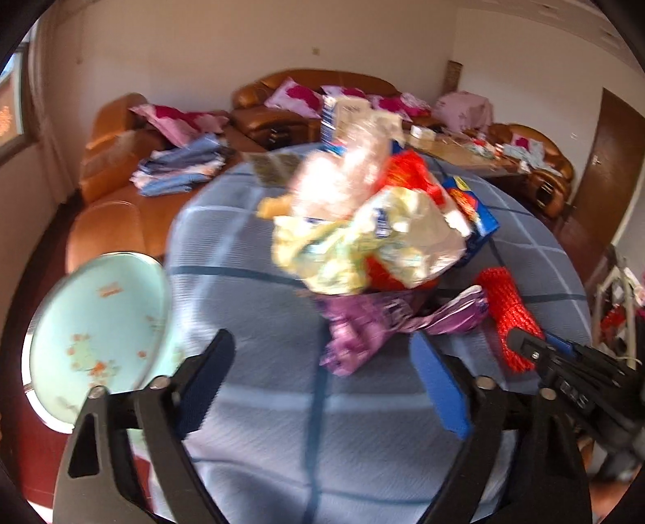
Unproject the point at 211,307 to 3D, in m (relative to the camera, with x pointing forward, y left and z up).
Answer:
(0.171, 0.082, -0.033)

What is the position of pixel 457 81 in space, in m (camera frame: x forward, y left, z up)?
(3.015, -2.318, 3.111)

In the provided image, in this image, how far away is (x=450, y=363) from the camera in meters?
0.080

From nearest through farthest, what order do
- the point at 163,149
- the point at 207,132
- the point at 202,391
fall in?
the point at 202,391 < the point at 163,149 < the point at 207,132

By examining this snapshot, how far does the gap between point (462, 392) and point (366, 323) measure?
0.264 ft

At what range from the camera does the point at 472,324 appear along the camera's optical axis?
0.164 meters

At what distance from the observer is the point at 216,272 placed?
20.1cm

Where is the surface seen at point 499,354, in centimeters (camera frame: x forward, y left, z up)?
(15.4, -14.2, -7.3)

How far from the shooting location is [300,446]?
0.110 m

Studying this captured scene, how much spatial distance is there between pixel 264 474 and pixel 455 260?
179mm

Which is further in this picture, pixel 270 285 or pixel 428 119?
pixel 428 119

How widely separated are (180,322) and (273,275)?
0.087 meters

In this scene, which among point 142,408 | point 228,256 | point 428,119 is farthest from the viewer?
point 428,119

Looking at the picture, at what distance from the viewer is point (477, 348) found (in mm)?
162

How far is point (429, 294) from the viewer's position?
0.179m

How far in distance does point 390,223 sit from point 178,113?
163.9 cm

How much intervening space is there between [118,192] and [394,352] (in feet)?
3.813

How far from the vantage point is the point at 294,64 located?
208.9cm

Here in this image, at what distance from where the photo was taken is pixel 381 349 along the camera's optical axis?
0.522 feet

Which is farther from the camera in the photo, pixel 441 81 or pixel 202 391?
pixel 441 81

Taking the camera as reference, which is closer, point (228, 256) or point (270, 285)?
point (270, 285)

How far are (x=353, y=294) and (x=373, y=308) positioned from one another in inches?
0.61

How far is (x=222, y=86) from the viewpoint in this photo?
6.298 ft
